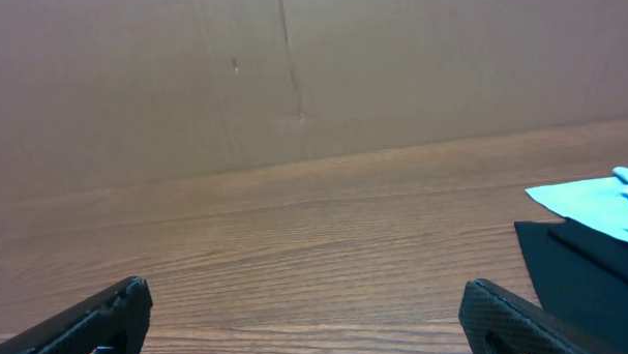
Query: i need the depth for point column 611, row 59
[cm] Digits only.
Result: 54.0
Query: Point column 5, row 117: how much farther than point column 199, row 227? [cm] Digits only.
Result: 16.9
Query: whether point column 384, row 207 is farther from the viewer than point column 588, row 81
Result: No.
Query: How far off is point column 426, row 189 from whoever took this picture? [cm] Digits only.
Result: 47.5
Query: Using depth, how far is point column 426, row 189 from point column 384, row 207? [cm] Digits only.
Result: 7.0
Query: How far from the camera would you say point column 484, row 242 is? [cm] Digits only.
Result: 36.2
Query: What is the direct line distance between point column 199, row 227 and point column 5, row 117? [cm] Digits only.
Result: 53.5
